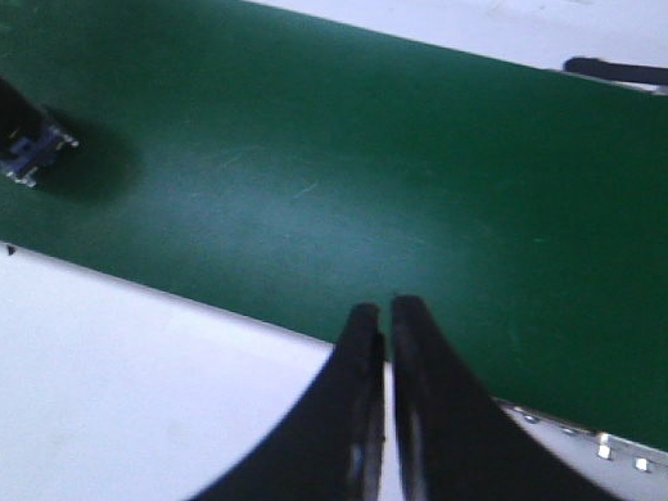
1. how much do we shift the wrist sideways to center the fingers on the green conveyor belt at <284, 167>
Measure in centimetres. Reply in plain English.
From here, 4.9 cm to the left.
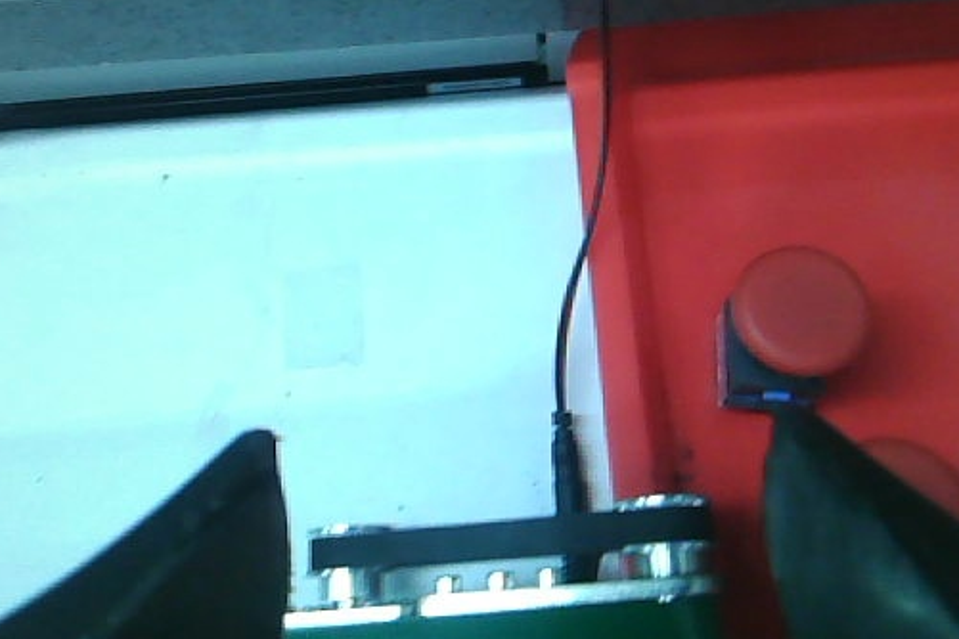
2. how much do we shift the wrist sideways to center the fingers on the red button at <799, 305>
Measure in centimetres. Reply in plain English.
From here, 7.5 cm to the right.
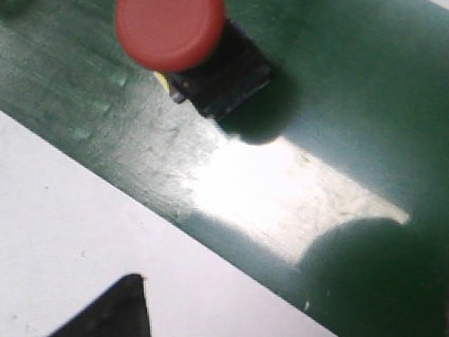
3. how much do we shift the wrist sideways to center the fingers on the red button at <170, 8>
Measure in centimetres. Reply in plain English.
From here, 4.3 cm to the left.
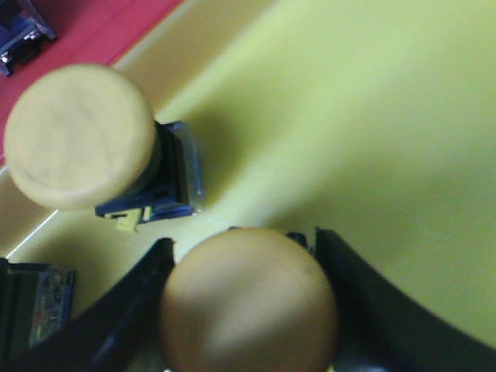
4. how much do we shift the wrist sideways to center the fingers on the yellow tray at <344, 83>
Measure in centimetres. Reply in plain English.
From here, 3.9 cm to the right.
